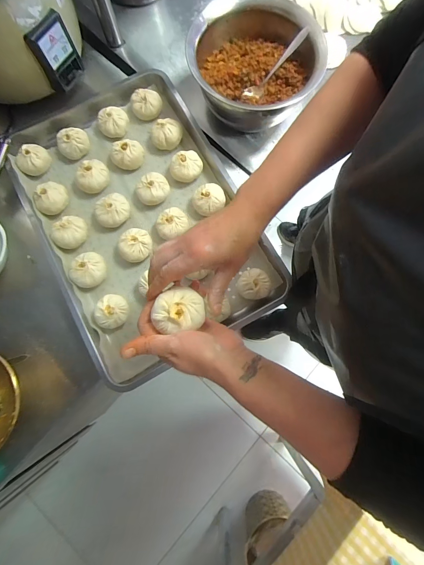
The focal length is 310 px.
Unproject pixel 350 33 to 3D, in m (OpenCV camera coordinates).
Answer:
(0.338, -0.608, 0.714)

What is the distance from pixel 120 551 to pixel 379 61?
1619mm

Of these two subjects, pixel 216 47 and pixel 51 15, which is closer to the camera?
pixel 51 15

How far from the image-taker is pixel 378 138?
0.221 metres

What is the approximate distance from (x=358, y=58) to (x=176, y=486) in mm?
1490

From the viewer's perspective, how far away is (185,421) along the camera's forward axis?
1.352 m

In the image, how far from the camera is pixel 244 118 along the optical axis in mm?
607

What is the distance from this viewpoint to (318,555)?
0.641 meters

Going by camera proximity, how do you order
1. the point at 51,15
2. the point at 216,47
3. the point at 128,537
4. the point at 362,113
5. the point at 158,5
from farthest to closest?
the point at 128,537, the point at 158,5, the point at 216,47, the point at 51,15, the point at 362,113

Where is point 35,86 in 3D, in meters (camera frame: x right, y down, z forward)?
(-0.379, -0.422, 0.649)

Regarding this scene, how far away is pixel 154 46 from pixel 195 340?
74.9 cm

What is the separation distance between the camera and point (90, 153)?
67.1 cm

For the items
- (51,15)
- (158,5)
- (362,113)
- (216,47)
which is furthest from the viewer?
(158,5)

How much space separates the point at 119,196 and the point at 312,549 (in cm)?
84.3

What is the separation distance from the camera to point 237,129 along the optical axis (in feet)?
2.168

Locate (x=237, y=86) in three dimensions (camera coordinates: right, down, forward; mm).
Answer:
(53, -403, 609)

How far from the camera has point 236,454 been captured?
4.439 ft

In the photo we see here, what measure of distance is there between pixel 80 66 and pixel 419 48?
687mm

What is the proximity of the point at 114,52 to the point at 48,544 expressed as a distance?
225.5cm

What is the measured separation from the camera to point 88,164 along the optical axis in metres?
0.617

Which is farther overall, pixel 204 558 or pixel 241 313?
pixel 204 558

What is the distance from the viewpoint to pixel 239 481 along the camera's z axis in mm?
1320

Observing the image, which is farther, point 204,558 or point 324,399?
point 204,558
